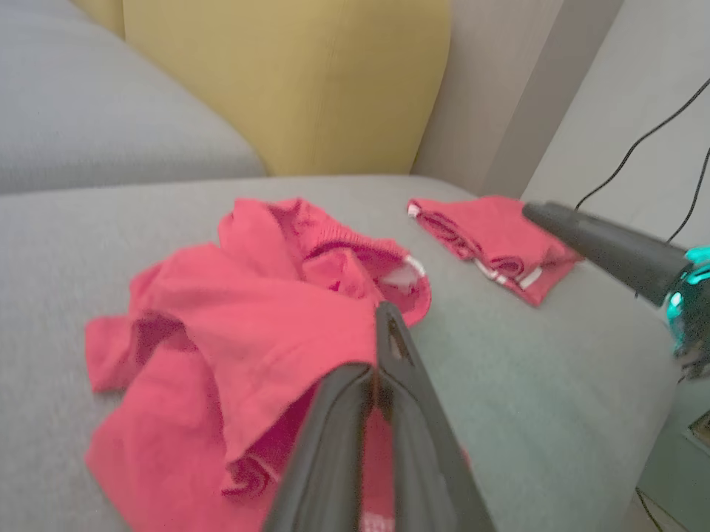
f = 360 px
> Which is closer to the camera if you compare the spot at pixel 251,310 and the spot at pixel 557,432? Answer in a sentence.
Between the spot at pixel 251,310 and the spot at pixel 557,432, the one more in the foreground is the spot at pixel 251,310.
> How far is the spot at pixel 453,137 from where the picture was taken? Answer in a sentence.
The distance between the lens and the spot at pixel 453,137 is 76.5 centimetres.
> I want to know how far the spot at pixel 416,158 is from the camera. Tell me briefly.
The spot at pixel 416,158 sits 83.3 centimetres from the camera.
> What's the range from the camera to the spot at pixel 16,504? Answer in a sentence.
The spot at pixel 16,504 lies at roughly 14.0 centimetres from the camera.
